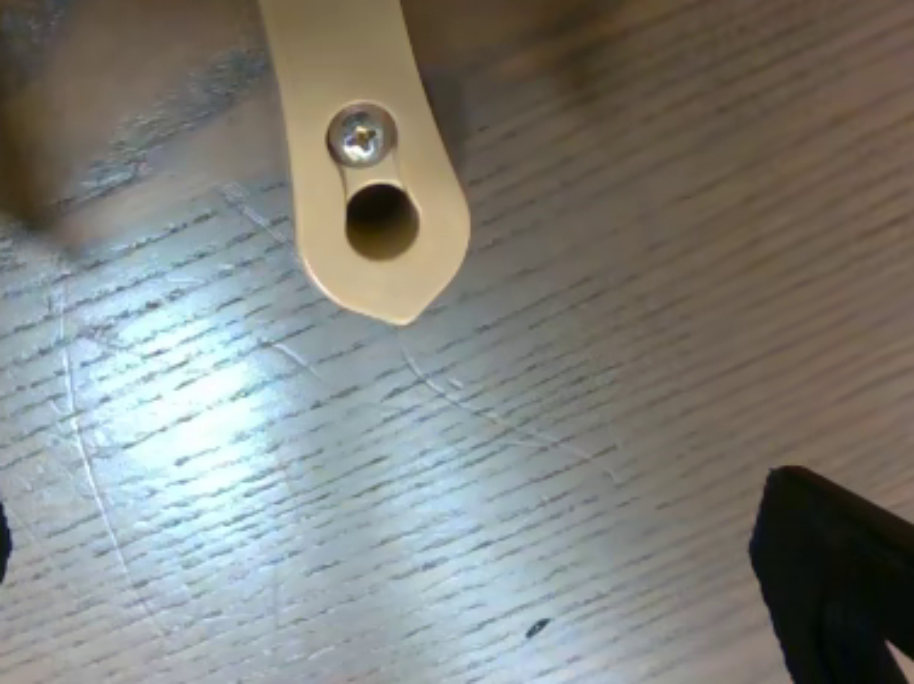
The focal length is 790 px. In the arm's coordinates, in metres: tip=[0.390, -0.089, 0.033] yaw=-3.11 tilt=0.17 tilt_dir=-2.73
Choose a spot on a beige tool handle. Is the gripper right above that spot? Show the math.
Beige tool handle: pixel (335, 30)
Spot straight below the gripper: (333, 355)
Gap right in the picture ≈ -0.001 m
Gap up in the picture ≈ 0.056 m
Picture right, in the arm's axes = (cos(yaw), sin(yaw)) = (cos(-3.11), sin(-3.11)) = (-1.000, -0.032)
Picture up, in the arm's axes = (-sin(yaw), cos(yaw)) = (0.032, -1.000)
Move = gap right · picture right + gap up · picture up = -0.001 · (-1.000, -0.032) + 0.056 · (0.032, -1.000) = (0.003, -0.056) m
Target = tip + move = (0.390, -0.089) + (0.003, -0.056) = (0.393, -0.145) m
Distance to move = √(0.003² + (-0.056)²) = 0.056 m
Lined up (within 0.02 m)? 0.056 ≥ 0.02, so no
